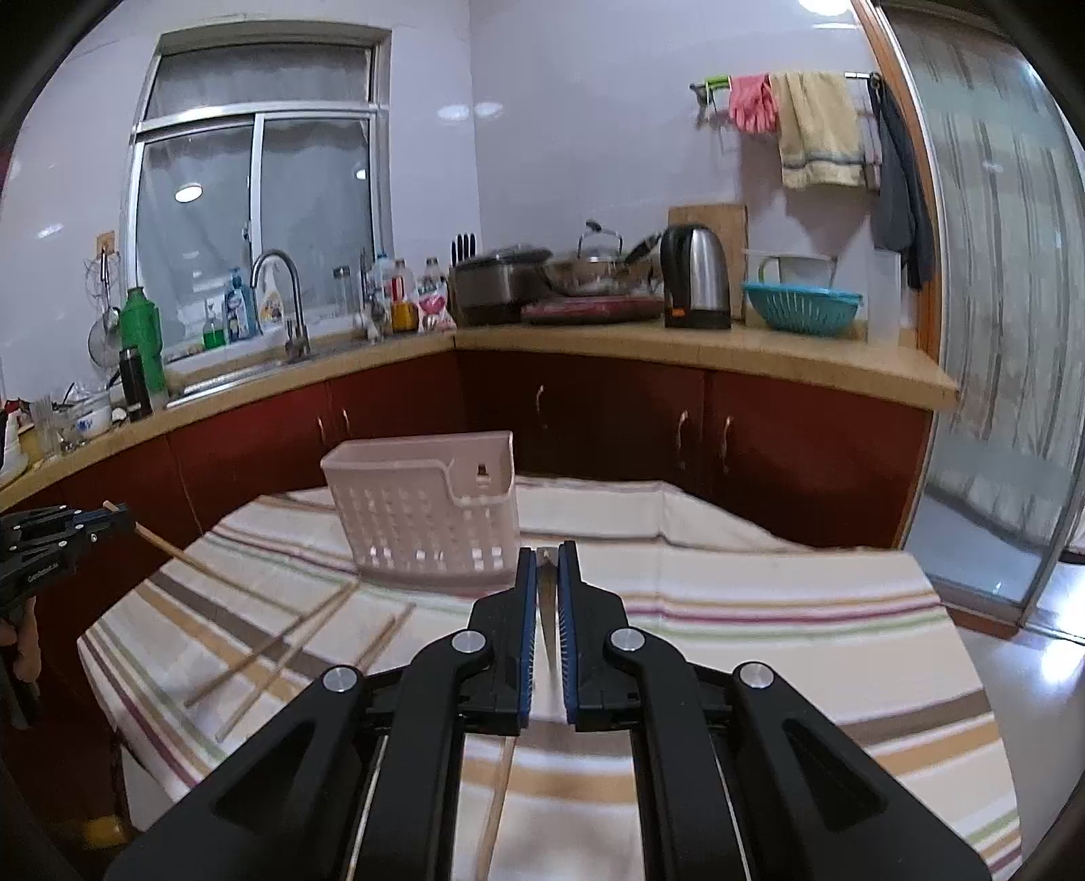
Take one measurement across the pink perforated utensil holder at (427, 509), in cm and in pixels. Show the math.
Physical size ≈ 15.3 cm
Edge pixels: (415, 437), (425, 586)
Apparent size = √((425 − 415)² + (586 − 437)²) = 149 px
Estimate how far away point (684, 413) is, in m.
0.685
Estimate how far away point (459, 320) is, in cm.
130.1
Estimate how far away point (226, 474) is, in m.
0.727
